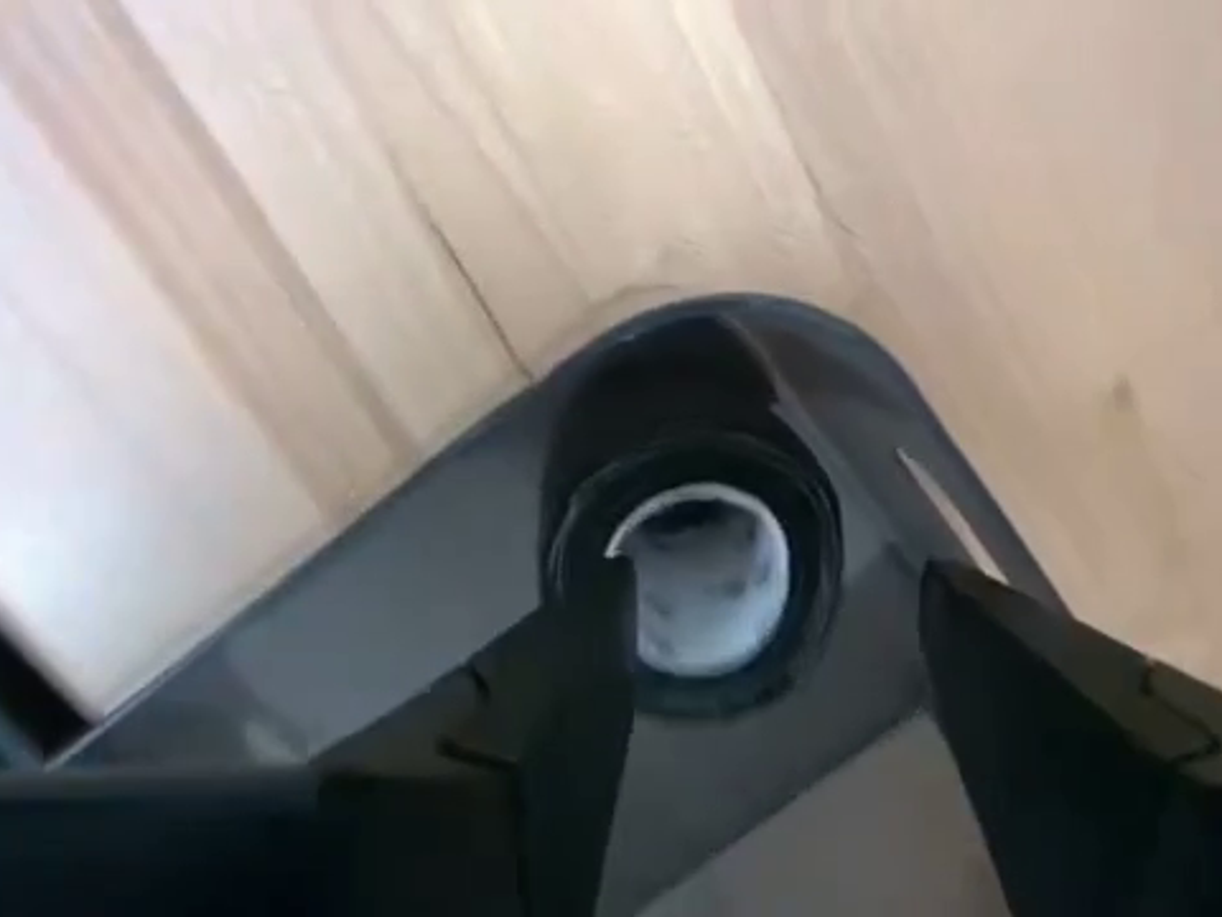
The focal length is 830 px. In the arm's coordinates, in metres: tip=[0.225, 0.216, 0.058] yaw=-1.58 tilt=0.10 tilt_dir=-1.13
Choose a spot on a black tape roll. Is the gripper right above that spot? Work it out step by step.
Black tape roll: at (706, 396)
Going straight down, the gripper lands at: (735, 450)
Gap right in the image ~ -0.006 m
Gap up in the image ~ 0.012 m
Image right, in the arm's axes = (cos(yaw), sin(yaw)) = (cos(-1.58), sin(-1.58)) = (-0.009, -1.000)
Image up, in the arm's axes = (-sin(yaw), cos(yaw)) = (1.000, -0.009)
Move = gap right * image right + gap up * image up = -0.006 * (-0.009, -1.000) + 0.012 * (1.000, -0.009) = (0.012, 0.006) m
Target = tip + move = (0.225, 0.216) + (0.012, 0.006) = (0.237, 0.222) m
Length of the move = sqrt(0.012**2 + 0.006**2) = 0.013 m
Lined up (within 0.02 m)? 0.013 < 0.02, so yes
